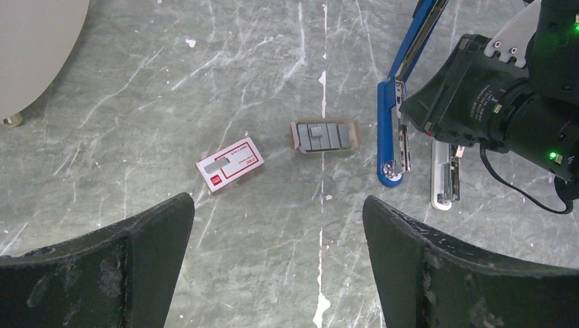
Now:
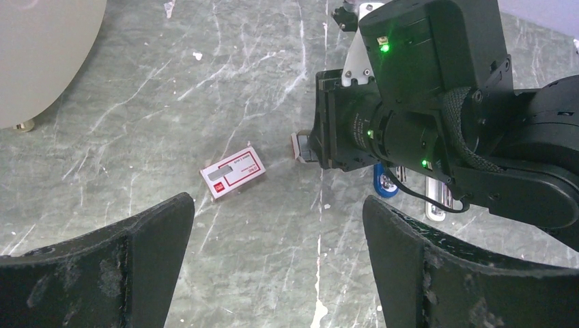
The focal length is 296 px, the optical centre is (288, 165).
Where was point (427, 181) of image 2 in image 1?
[433, 169]
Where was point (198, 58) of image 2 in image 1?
[191, 45]
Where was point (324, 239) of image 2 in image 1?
[326, 231]
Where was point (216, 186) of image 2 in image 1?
[212, 179]
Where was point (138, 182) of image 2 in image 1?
[132, 177]
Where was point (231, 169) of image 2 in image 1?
[228, 161]
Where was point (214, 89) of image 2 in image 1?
[209, 77]
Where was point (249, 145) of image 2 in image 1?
[247, 135]
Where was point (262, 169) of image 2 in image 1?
[260, 160]
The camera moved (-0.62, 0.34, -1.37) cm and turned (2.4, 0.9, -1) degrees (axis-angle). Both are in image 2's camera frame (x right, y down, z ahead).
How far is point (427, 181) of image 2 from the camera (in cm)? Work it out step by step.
In image 1: (433, 169)
Lens distortion: small
Corrected for the turn = (433, 169) rotated by (-2.4, -0.9, 1) degrees = (427, 184)
Disparity in y = 184 - 181 = 3 px, too small to triangulate
Estimated depth ≈ 43.6 cm
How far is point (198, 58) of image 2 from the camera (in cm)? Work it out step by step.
In image 1: (191, 45)
Lens distortion: small
Corrected for the turn = (191, 45) rotated by (-2.4, -0.9, 1) degrees = (189, 57)
Disparity in x = 189 - 198 = -9 px, too small to triangulate
Estimated depth ≈ 38.7 cm
